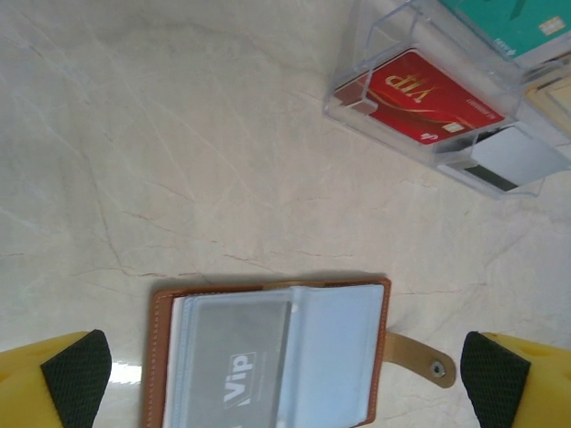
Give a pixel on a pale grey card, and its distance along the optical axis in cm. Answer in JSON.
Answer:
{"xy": [517, 158], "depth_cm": 25.1}

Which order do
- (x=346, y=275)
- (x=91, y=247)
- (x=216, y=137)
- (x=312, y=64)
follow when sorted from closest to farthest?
(x=91, y=247), (x=216, y=137), (x=312, y=64), (x=346, y=275)

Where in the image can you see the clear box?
(379, 31)

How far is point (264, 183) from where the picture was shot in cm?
19.4

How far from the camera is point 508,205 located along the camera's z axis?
322mm

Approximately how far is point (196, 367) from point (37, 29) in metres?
0.160

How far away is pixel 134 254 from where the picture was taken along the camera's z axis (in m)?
0.165

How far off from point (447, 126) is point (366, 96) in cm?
6.0

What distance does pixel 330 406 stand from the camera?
0.225 metres

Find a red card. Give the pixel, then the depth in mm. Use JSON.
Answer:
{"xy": [425, 100], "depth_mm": 198}

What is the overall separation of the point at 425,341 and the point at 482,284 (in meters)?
0.080

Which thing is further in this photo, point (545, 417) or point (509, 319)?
point (509, 319)

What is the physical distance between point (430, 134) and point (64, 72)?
20.4cm

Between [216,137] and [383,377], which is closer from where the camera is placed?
[216,137]

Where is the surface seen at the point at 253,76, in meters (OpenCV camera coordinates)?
(-0.016, -0.070, 0.183)

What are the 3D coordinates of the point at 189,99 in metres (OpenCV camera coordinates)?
(-0.045, -0.054, 0.168)

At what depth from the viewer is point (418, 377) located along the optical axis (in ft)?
0.943

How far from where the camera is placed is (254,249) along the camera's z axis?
196mm

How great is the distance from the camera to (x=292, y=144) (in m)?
0.200

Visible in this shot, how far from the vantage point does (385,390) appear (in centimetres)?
26.8
